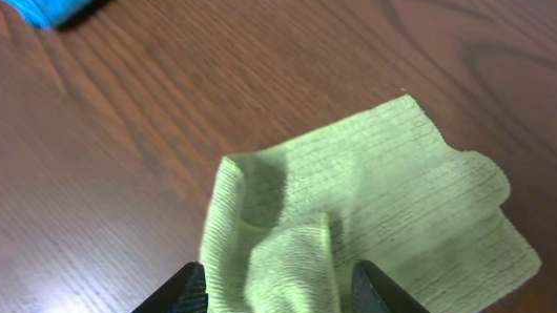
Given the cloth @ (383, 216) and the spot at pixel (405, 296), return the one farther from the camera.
The cloth @ (383, 216) is the more distant one.
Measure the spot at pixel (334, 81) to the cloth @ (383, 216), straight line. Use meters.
Looks like 0.112 m.
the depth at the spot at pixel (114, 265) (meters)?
Its depth is about 0.228 m.
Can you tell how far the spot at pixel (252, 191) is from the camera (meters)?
Estimated at 0.244 m.
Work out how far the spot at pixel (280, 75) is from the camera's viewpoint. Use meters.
It's 0.275 m away.
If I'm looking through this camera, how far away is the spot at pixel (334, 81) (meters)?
The spot at pixel (334, 81) sits about 0.274 m away.
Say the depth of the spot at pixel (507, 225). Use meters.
Looks like 0.241 m.
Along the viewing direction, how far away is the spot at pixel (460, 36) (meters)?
It's about 0.290 m away.
